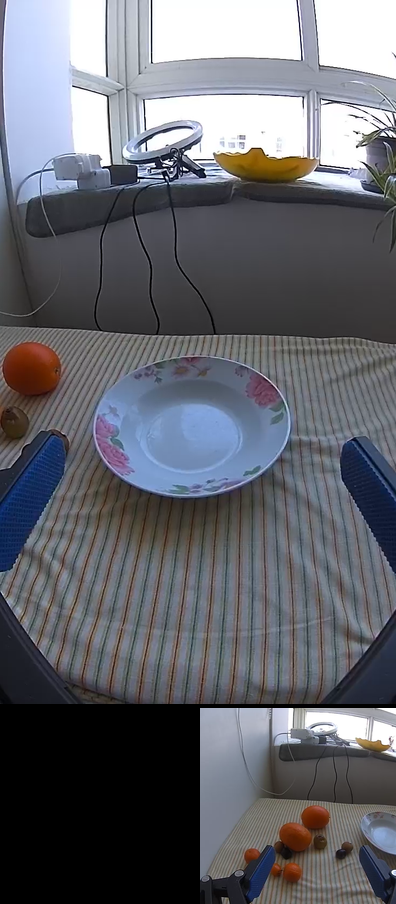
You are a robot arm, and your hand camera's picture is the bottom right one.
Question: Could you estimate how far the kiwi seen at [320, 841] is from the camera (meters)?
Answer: 0.294 meters

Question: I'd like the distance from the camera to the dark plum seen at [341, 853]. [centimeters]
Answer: 26.9 centimeters

